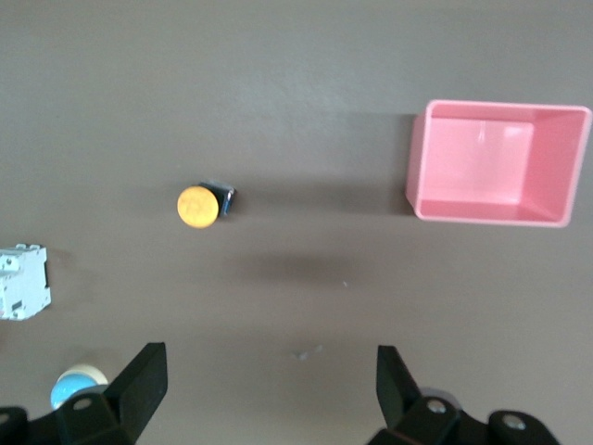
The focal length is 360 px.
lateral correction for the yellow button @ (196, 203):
left
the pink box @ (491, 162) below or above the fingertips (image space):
above
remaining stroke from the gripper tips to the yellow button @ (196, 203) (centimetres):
18.2
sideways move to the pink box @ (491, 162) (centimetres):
22.7 to the right
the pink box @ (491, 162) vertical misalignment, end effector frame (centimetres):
10.0 up
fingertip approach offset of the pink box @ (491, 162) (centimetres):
24.2
